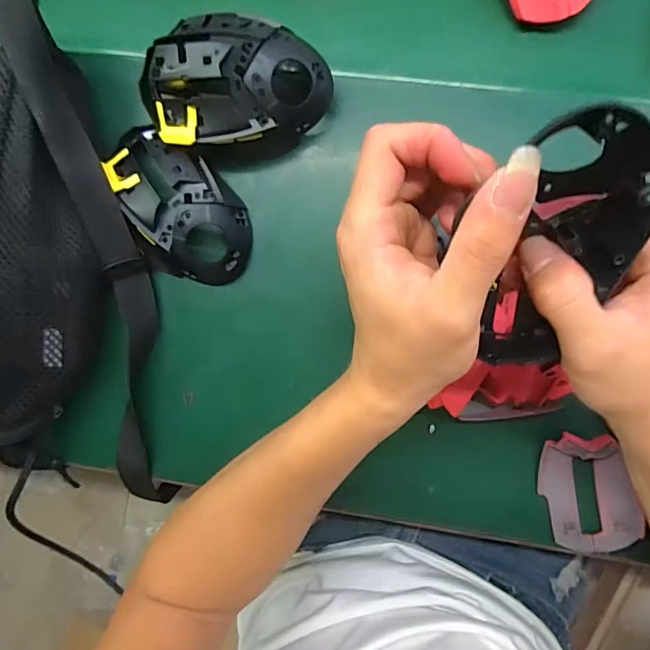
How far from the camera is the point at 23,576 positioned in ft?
3.646

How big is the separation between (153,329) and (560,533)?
311 mm

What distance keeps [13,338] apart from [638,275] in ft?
1.118

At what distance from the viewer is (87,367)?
342 millimetres

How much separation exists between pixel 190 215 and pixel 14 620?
1235 mm

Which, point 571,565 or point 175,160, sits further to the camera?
point 571,565

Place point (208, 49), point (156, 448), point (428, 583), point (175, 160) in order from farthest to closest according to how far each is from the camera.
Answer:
point (428, 583) > point (156, 448) > point (175, 160) > point (208, 49)

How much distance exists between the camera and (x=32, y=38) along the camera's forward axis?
10.92 inches

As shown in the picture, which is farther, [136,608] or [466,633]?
[466,633]

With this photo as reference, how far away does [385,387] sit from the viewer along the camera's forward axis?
0.713 ft

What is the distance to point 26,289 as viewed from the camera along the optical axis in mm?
299

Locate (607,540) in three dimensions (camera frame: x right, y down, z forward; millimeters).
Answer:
(186, 141, 317)

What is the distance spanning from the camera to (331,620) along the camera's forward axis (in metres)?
0.387

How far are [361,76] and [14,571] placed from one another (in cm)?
124.8

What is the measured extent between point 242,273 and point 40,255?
0.123 meters

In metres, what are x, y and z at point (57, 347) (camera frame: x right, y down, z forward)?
(-0.171, 0.014, 0.318)

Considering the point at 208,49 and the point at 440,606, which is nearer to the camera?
the point at 208,49

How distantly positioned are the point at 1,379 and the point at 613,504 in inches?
15.80

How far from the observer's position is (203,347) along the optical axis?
0.344 metres

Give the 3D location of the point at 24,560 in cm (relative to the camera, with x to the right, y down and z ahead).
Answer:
(-66.0, 51.7, 111.0)

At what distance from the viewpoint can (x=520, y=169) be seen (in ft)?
0.511

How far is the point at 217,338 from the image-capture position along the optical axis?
342 mm

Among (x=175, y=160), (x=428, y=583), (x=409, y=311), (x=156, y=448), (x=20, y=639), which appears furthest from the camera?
(x=20, y=639)
